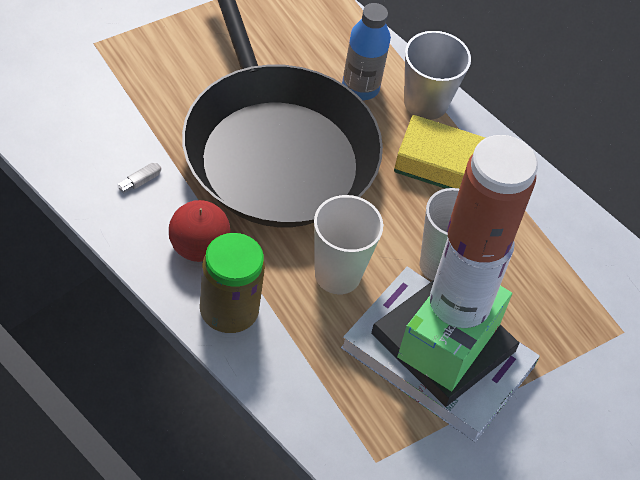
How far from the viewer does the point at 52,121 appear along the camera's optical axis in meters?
1.741

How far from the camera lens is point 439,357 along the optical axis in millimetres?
1499

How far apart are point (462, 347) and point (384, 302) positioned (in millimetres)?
153

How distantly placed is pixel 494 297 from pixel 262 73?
0.473m

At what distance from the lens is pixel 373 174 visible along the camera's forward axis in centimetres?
169.2

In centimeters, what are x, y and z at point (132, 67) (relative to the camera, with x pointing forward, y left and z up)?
(180.4, 23.7, 21.8)

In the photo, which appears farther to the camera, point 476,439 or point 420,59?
point 420,59

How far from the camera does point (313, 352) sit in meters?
1.594

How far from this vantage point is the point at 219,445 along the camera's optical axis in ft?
8.279

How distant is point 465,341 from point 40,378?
1.784 feet

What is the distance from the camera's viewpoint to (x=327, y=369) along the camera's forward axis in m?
1.583

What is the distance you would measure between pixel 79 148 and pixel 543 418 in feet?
2.082

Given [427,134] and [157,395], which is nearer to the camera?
[427,134]

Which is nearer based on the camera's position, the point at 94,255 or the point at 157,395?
the point at 94,255

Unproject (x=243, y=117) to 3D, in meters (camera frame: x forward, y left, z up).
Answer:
(1.771, 0.095, 0.152)

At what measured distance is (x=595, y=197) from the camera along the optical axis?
9.628 ft

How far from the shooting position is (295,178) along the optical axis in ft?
5.661
